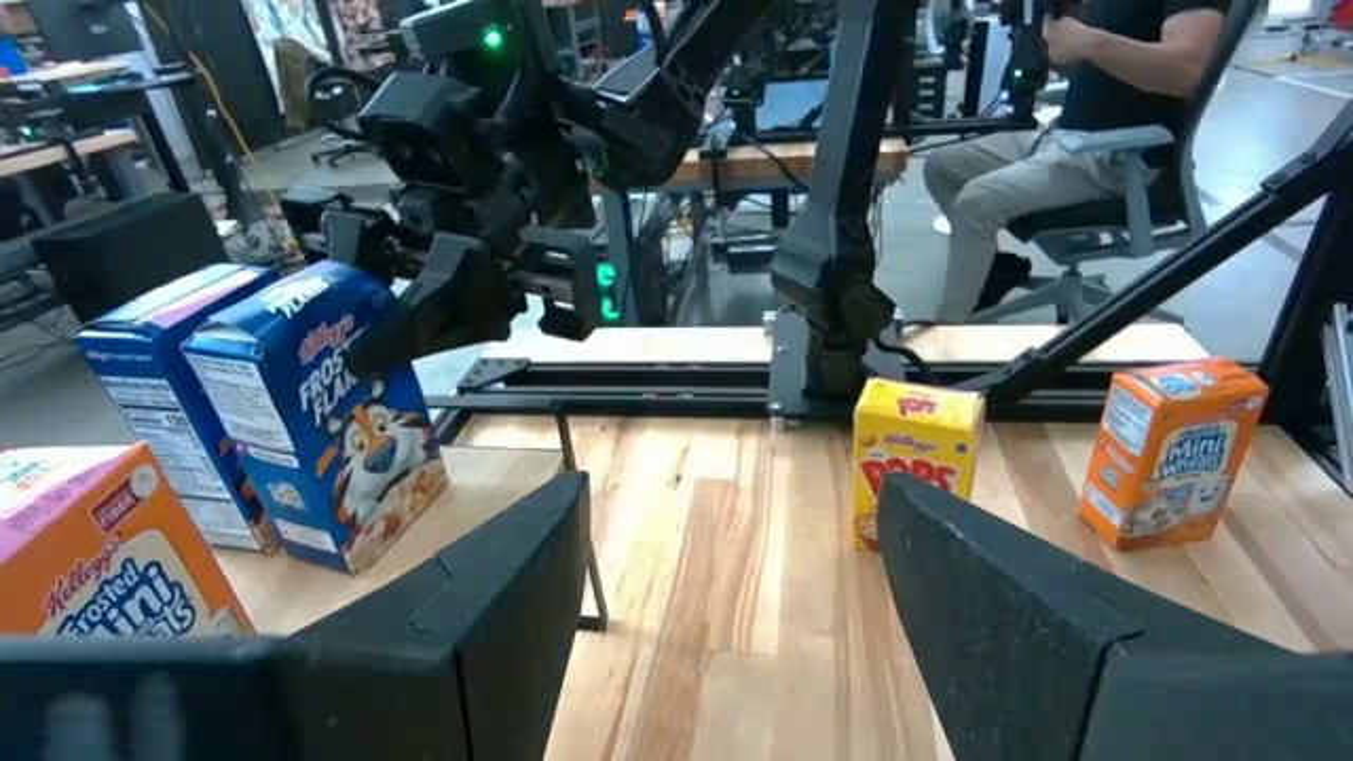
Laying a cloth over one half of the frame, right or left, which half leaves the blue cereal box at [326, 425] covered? Left
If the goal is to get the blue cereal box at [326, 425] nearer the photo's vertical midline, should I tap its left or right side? Left
